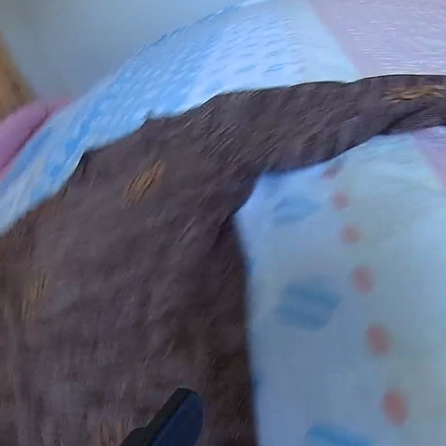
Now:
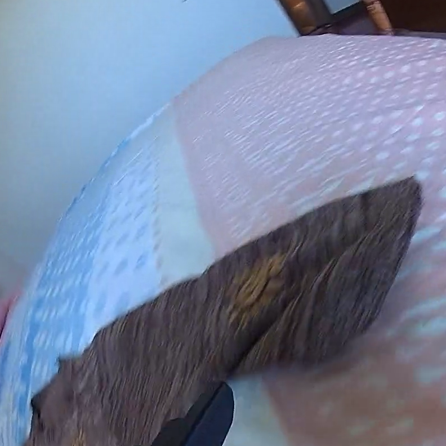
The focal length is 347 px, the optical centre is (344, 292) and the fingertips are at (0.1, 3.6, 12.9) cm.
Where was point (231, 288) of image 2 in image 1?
[391, 90]
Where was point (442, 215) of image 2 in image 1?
out of view
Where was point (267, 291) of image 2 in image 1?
[431, 95]
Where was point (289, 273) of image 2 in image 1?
out of view
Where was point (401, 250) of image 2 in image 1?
out of view
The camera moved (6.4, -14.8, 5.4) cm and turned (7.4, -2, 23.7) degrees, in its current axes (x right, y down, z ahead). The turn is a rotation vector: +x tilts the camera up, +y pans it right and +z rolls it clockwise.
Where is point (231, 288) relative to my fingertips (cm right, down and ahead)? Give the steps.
Match in image 1: (391, 90)
Lens distortion: too large to triangulate
Depth by eye ≈ 24.9 cm
Right of the camera ≈ -8.5 cm
Down from the camera ≈ -0.3 cm
Offset = (right, down, depth) - fingertips = (-8.5, -0.3, 24.9) - (0.1, 3.6, 12.9) = (-8.6, -3.9, 12.0) cm
If I closed now, would that point be between the fingertips? no
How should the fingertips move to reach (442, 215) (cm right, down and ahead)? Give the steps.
Match in image 1: out of view, so can't triangulate
Depth by eye ≈ 19.5 cm
Right of the camera ≈ 5.8 cm
Down from the camera ≈ -4.5 cm
Offset = (right, down, depth) - fingertips = (5.8, -4.5, 19.5) - (0.1, 3.6, 12.9) = (5.7, -8.1, 6.6) cm
If I closed now, would that point be between the fingertips? no
